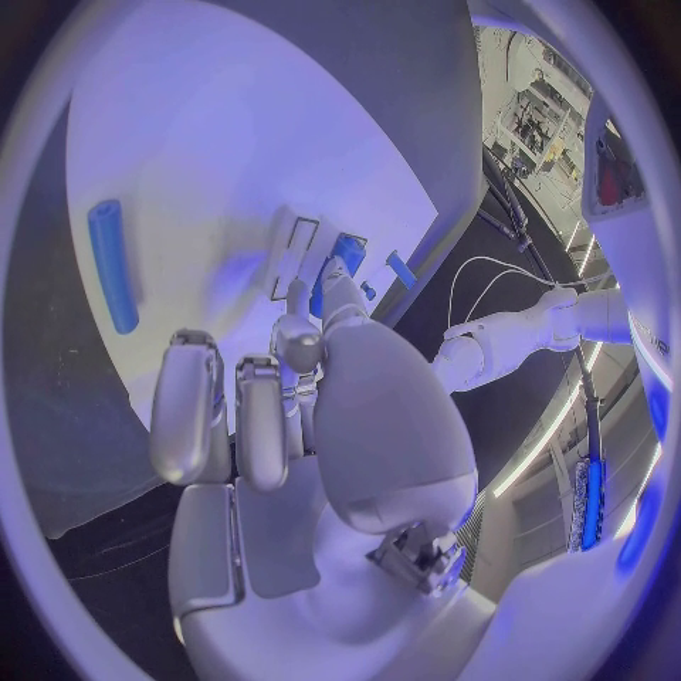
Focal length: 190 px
Prompt: The spot at pixel (480,186) vs the spot at pixel (254,229): is the first one farther from the camera? Reply YES or NO.
Response: YES

Prompt: Camera-to-spot at pixel (247,156) range (centimeters)? Tell me briefly.
Response: 6.8 cm.

Prompt: Find the distance between the spot at pixel (233,273) and the camera. [centimeters] Answer in a sentence.
Response: It's 10.8 cm away.

Prompt: Say how far the spot at pixel (480,186) is from the spot at pixel (254,229). [centimeters] Tell me briefly.
Response: Close to 57.1 cm.

